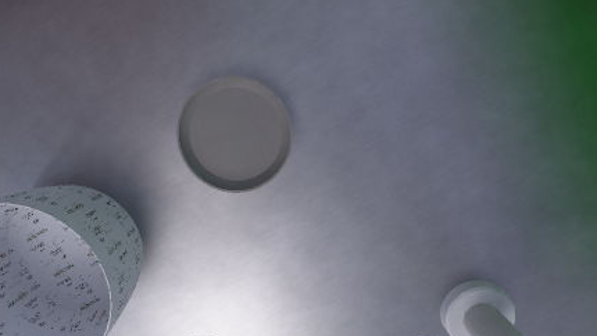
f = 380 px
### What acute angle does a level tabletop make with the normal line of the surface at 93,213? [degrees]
3

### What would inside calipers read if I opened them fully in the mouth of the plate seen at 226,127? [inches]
5.2

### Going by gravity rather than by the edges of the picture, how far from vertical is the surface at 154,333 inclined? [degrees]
90

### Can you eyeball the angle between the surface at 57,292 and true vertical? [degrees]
90

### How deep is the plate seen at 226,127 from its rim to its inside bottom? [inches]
0.5

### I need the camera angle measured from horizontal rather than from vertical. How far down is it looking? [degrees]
79

